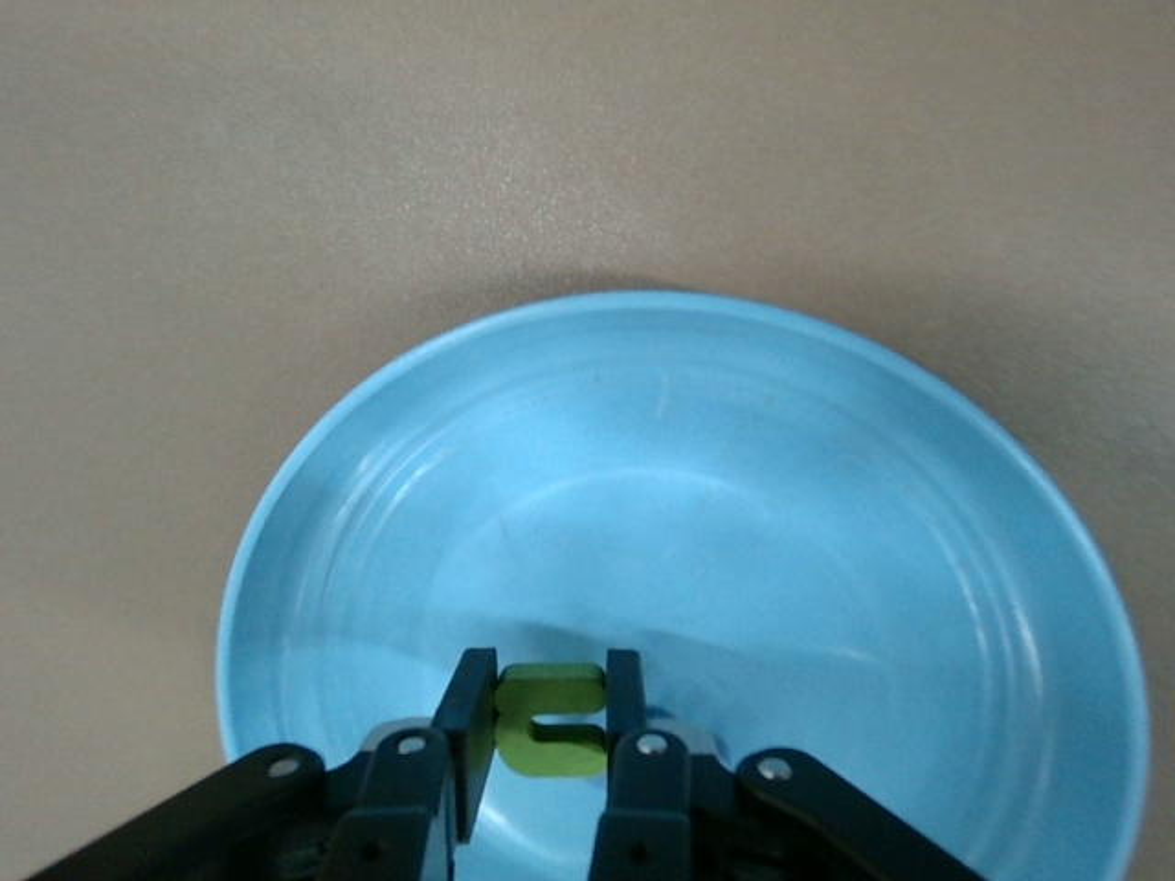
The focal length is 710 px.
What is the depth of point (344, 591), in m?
0.172
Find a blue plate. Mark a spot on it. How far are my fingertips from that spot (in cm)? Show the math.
Where the fingertips would meet: pixel (548, 717), depth ≈ 16.4 cm
Blue plate: pixel (716, 485), depth ≈ 16.0 cm
Forward = object depth − fingertip depth = 16.0 − 16.4 = -0.4 cm
Right of the fingertips ≈ 3.8 cm
Down from the fingertips ≈ -5.4 cm
Straight-line distance = √(forward² + right² + down²) = √((-0.4)² + 3.8² + (-5.4)²) = 6.6 cm
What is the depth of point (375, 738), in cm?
12.8
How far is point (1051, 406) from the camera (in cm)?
15.2
